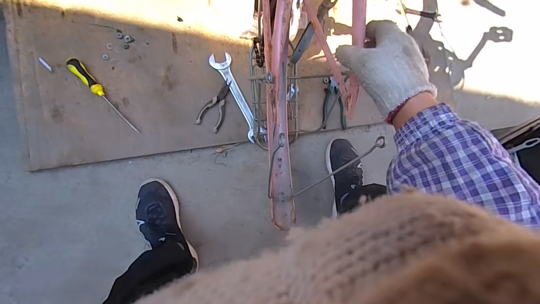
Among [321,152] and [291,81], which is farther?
[321,152]

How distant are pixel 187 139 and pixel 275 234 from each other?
37.8 centimetres

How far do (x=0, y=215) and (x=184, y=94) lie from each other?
0.533 meters

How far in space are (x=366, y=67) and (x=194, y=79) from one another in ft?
1.745

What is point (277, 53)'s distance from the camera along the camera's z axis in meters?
0.337

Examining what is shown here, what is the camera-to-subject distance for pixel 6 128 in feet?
2.072

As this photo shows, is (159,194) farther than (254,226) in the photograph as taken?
No

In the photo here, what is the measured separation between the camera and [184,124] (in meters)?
0.697

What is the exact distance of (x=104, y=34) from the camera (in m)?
0.670

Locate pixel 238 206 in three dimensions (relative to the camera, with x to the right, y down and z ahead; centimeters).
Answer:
(-9.4, 16.1, 72.4)

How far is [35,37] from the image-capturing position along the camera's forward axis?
2.115ft

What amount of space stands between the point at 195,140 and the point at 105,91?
0.855 ft

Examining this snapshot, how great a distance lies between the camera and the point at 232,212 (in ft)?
2.355

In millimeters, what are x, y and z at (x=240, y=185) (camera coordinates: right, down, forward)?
(-88, 100, 732)

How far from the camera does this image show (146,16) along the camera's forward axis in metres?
0.695

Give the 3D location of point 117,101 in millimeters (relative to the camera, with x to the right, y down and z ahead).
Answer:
(-406, -135, 658)

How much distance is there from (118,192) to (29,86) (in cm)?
34.5

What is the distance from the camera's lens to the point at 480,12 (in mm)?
900

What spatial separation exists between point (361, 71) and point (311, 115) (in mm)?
454

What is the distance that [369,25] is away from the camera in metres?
0.359

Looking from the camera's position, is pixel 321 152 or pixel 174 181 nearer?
pixel 174 181
